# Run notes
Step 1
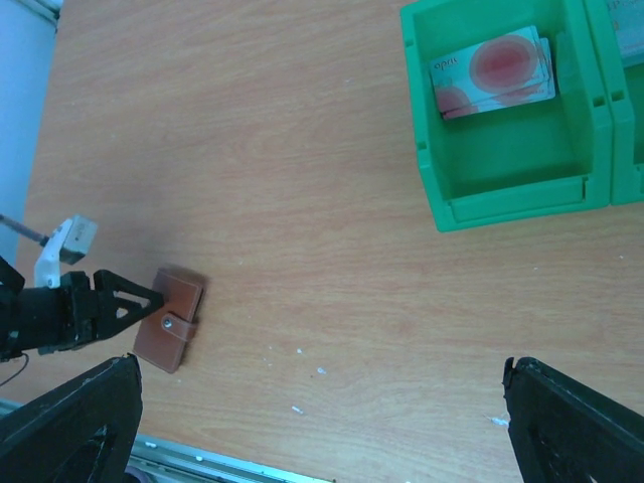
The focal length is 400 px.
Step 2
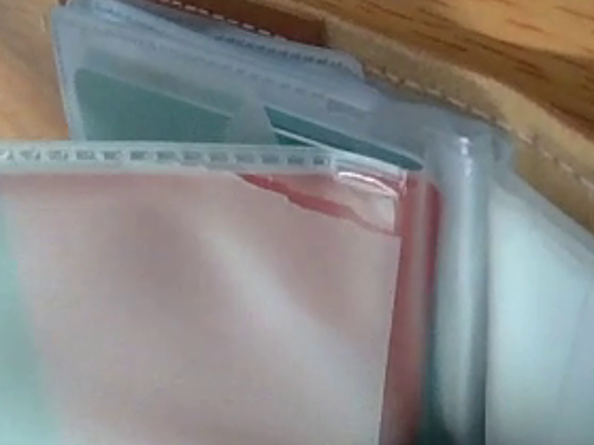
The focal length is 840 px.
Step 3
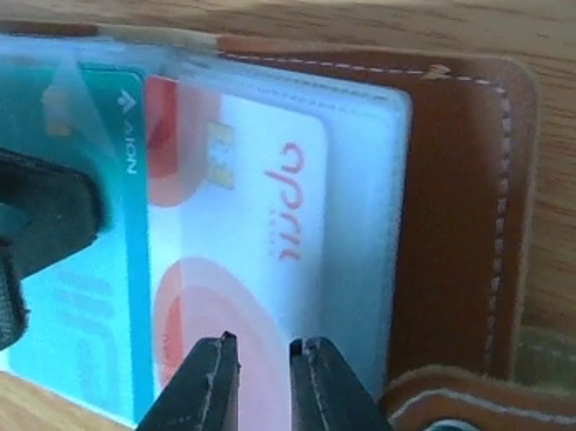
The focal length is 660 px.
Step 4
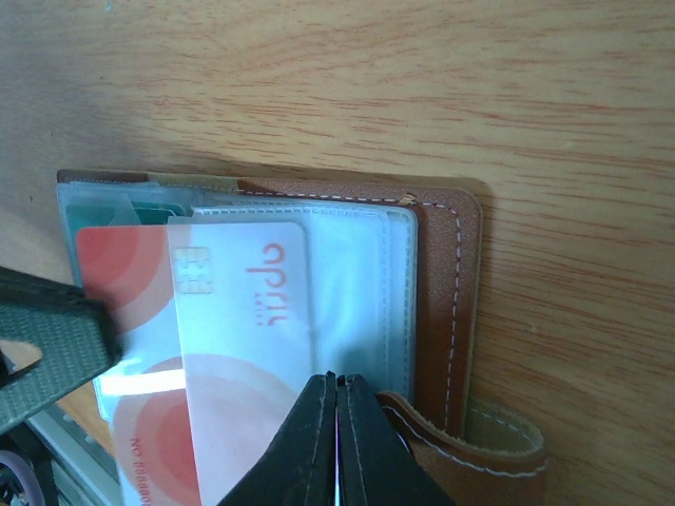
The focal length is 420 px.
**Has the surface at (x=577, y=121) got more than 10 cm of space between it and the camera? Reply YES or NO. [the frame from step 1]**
YES

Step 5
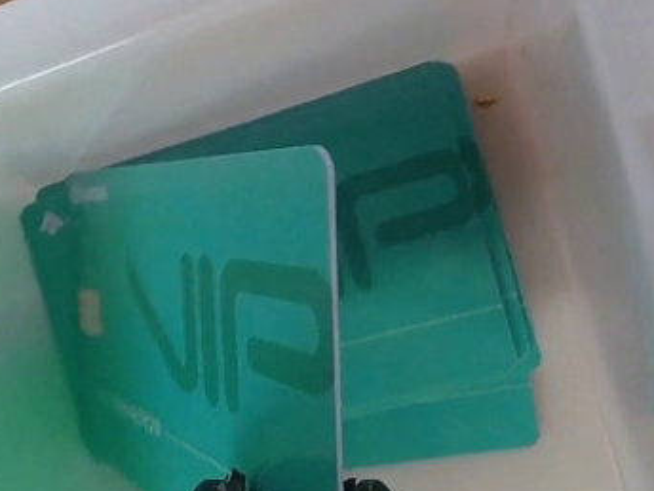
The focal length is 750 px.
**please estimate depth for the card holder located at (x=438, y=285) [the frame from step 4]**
Looks like 8.1 cm.

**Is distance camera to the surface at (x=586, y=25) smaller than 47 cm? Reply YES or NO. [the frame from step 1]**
YES

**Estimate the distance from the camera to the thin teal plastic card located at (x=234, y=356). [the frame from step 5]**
Depth: 10.0 cm.

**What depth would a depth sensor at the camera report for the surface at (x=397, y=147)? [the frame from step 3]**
It's roughly 8.7 cm from the lens.

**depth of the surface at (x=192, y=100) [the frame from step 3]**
Approximately 11.6 cm.

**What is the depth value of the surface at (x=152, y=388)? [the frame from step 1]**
46.4 cm from the camera.

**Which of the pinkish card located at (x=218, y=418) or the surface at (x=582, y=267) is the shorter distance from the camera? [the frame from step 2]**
That would be the surface at (x=582, y=267).

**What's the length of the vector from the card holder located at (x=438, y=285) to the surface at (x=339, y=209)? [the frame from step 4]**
I get 2.5 cm.

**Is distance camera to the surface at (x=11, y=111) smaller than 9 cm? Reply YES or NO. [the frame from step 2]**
NO

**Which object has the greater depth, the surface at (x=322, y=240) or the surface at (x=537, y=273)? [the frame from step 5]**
The surface at (x=537, y=273) is further away.

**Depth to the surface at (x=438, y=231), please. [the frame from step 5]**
13.2 cm, roughly.

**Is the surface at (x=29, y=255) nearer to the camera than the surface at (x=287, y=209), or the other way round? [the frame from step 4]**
The surface at (x=287, y=209), I think.

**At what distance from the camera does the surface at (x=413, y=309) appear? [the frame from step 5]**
The depth is 13.5 cm.

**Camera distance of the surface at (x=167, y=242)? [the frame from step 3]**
Approximately 13.4 cm.

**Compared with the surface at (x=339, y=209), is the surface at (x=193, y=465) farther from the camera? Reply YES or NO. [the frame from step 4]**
YES

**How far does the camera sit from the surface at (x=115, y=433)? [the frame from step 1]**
Looks like 8.4 cm.

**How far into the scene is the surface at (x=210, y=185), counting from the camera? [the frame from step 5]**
About 10.3 cm.

